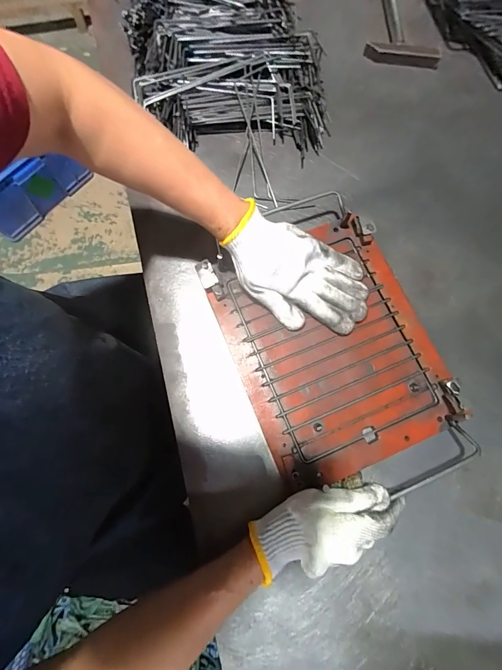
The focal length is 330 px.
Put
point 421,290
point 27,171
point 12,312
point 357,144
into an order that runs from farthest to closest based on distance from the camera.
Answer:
point 27,171, point 357,144, point 421,290, point 12,312

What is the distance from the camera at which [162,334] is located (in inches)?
16.74

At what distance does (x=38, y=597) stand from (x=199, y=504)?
174 mm

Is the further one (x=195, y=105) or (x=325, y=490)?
(x=195, y=105)

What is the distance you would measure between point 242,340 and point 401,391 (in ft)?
0.670

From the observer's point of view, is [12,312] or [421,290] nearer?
[12,312]

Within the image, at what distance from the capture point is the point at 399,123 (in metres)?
0.522

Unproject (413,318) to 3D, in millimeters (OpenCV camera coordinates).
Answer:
(211, -22, 424)

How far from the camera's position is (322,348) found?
411 mm

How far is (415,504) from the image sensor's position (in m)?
0.377

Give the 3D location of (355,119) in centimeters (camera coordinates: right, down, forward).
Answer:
(17.0, -34.9, 53.0)

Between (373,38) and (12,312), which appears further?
(373,38)

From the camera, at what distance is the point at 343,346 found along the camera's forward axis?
41.2 centimetres

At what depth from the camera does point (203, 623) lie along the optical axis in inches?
10.99

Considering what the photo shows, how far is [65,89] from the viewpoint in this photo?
0.815 feet

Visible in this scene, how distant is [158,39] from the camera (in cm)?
47.4

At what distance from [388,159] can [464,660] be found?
62.5cm

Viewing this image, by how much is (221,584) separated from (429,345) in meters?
0.353

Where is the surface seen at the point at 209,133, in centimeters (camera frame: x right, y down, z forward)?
(-6.3, -30.8, 50.0)

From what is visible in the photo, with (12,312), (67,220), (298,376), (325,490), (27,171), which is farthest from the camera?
(67,220)

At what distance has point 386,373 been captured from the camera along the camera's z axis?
404mm

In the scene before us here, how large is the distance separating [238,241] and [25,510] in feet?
0.962

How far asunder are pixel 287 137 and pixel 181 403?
1.395 ft
